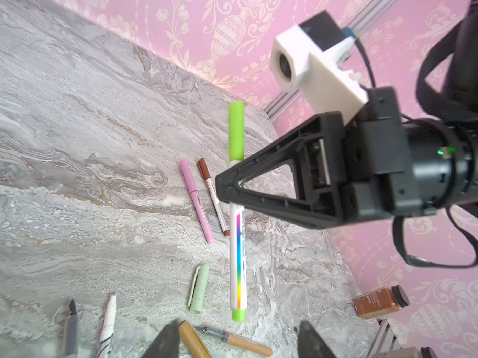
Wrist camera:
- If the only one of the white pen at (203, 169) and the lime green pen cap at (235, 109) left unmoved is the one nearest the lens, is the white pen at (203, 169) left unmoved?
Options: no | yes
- no
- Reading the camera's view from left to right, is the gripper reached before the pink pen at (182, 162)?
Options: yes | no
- no
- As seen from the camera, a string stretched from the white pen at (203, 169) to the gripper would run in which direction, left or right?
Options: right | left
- right
